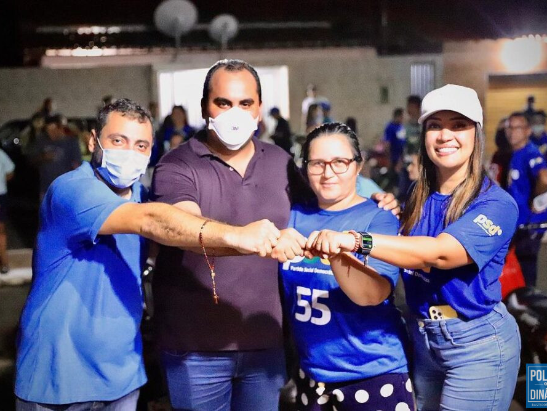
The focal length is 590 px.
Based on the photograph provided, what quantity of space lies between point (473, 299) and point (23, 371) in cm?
178

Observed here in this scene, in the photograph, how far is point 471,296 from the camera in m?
2.39

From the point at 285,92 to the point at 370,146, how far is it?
9.21 ft

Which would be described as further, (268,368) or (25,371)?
(268,368)

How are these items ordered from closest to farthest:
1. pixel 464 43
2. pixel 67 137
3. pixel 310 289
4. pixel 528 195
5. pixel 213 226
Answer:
pixel 213 226 → pixel 310 289 → pixel 528 195 → pixel 67 137 → pixel 464 43

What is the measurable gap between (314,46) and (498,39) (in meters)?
5.22

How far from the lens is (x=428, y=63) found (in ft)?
55.1

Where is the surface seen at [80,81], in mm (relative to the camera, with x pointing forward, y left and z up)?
(15212, 4933, 3168)

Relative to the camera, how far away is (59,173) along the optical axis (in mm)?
9414

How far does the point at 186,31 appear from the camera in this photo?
14.5 m

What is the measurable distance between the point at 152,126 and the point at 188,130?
7348mm

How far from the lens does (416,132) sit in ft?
34.1

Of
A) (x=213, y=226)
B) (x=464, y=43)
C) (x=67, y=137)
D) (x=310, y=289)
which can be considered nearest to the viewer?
(x=213, y=226)

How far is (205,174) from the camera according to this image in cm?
264

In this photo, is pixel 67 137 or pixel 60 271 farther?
pixel 67 137

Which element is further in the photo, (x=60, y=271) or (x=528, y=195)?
(x=528, y=195)

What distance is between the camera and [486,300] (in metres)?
2.41

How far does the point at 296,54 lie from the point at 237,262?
14992mm

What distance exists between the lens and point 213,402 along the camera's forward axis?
264cm

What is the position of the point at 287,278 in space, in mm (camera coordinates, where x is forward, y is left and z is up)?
(2582, -61, -318)

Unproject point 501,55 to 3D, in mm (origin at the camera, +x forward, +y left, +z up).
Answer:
(17359, -6651, 4356)

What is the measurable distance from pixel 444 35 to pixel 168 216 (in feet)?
54.0

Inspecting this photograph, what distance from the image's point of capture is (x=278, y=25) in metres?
17.9
